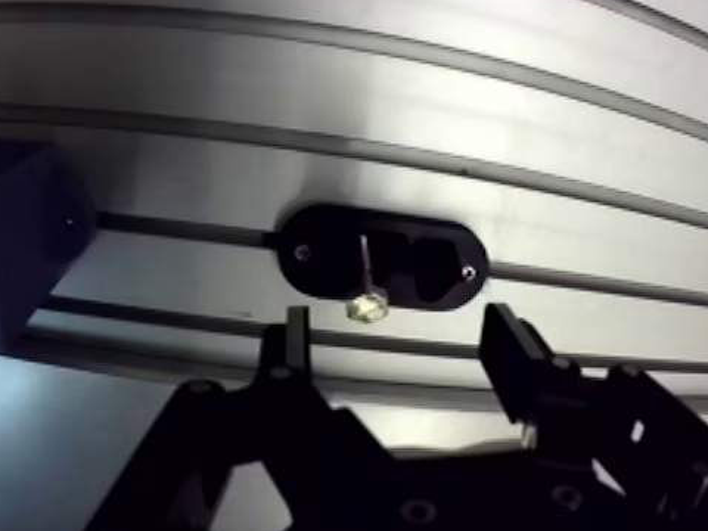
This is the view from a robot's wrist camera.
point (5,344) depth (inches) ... 8.0
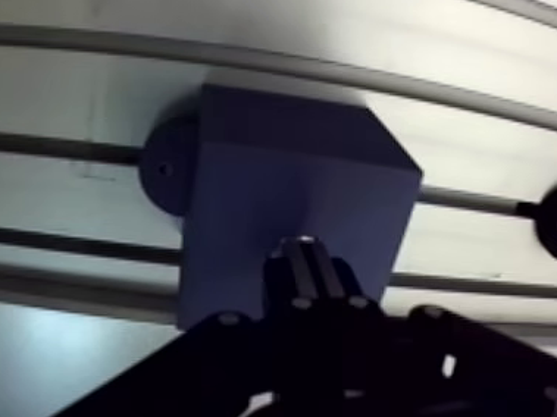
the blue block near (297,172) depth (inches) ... 7.1
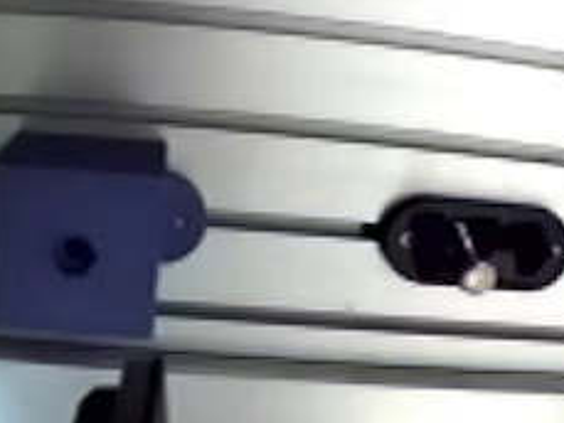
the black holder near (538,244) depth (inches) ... 18.3
